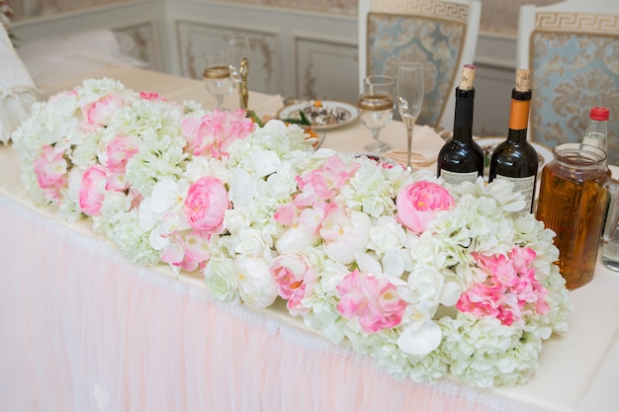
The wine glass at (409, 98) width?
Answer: 0.05 m
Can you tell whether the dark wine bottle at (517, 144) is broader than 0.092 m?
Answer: No
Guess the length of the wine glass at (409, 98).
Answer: 0.22 m
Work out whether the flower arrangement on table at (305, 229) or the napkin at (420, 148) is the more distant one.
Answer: The napkin
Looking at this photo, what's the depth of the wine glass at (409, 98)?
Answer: 2.06 m
